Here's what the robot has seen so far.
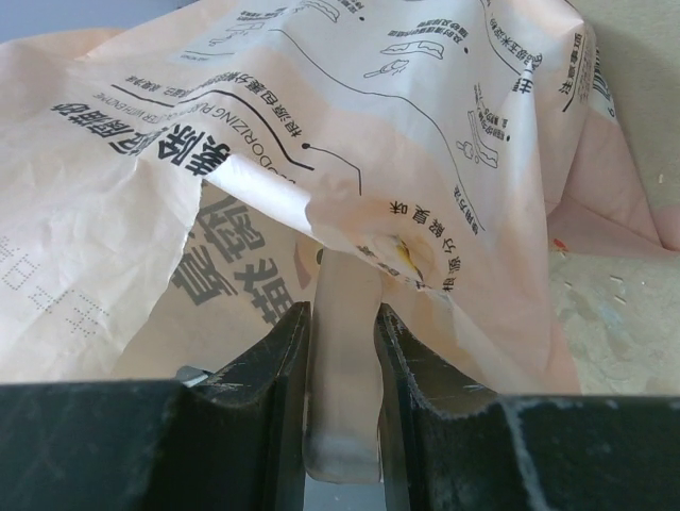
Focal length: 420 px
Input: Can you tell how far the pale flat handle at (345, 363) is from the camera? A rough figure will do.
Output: 12 centimeters.
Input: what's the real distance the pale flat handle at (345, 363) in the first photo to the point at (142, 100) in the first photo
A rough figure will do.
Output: 11 centimeters.
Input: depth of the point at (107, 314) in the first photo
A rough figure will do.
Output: 11 centimeters.
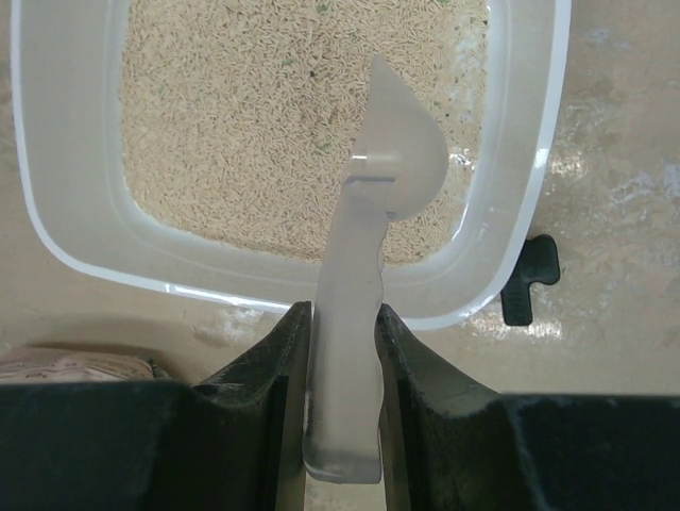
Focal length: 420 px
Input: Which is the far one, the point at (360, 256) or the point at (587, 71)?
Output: The point at (587, 71).
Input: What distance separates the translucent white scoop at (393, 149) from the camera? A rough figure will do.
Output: 17 centimeters.
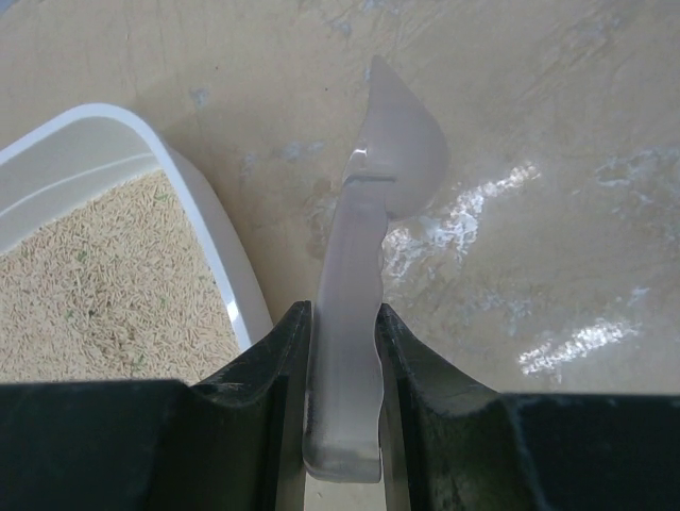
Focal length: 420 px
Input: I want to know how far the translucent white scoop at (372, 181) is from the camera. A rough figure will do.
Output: 17 centimeters.
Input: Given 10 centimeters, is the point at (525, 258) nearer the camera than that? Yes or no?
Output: No.
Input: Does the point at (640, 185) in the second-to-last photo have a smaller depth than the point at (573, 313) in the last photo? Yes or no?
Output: No.
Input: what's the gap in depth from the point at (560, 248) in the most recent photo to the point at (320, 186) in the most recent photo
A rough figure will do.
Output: 4 centimeters.
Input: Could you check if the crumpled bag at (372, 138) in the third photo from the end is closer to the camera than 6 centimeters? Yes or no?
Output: No.
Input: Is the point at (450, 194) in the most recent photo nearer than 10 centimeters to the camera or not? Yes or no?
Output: No.
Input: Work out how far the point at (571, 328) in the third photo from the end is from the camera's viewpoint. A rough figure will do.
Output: 23 centimeters.
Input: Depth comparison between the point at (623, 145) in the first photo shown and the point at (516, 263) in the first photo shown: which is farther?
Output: The point at (623, 145) in the first photo shown.
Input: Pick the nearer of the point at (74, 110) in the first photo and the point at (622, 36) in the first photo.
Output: The point at (74, 110) in the first photo.
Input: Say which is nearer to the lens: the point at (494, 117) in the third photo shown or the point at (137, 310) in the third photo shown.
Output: The point at (494, 117) in the third photo shown.
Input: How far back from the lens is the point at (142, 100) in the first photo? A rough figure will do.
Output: 14 centimeters.
